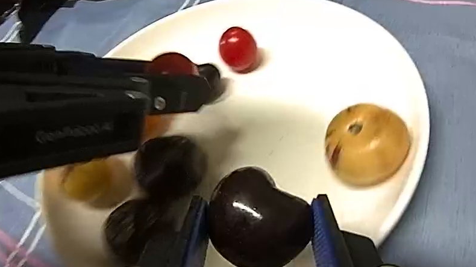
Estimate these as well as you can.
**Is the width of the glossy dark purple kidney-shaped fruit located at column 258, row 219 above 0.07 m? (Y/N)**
N.

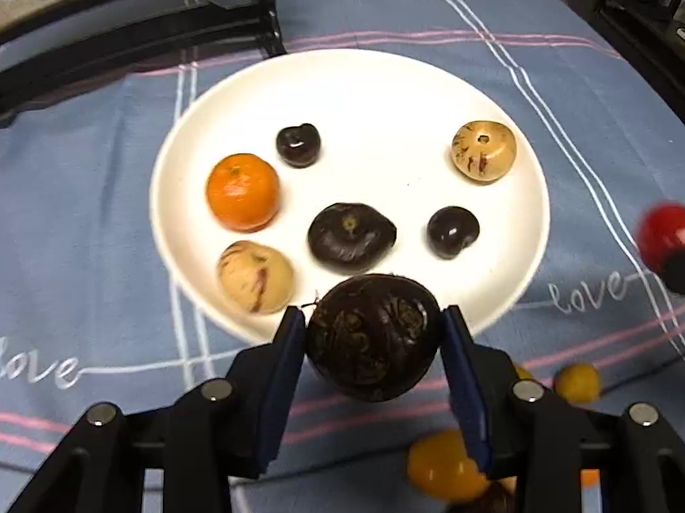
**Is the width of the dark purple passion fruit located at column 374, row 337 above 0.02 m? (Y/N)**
Y.

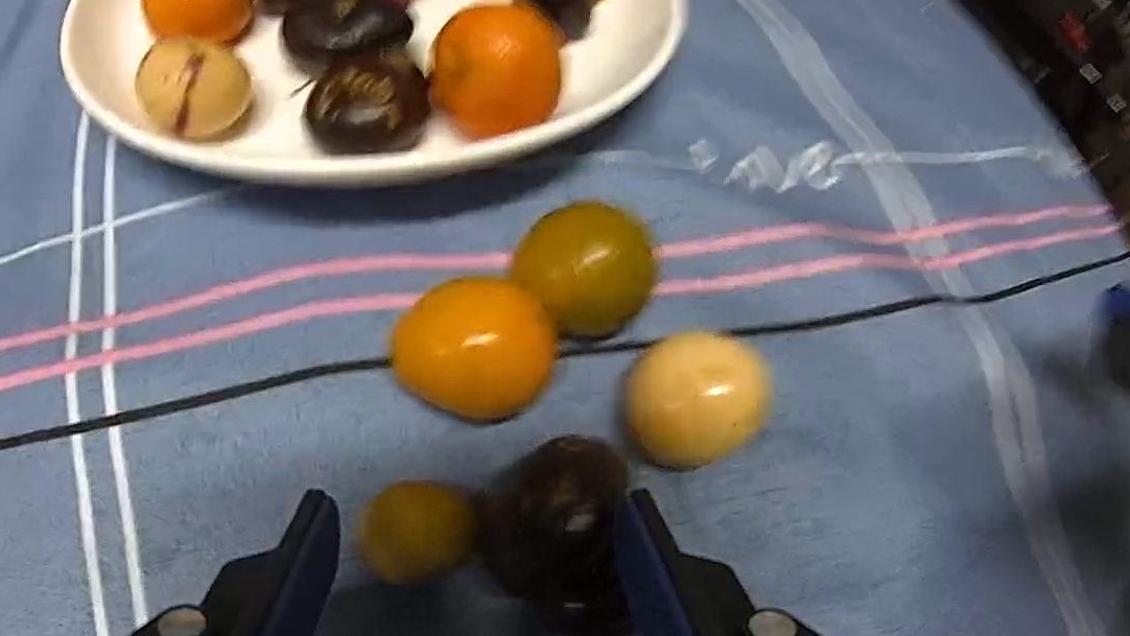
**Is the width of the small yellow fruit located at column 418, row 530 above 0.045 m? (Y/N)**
N.

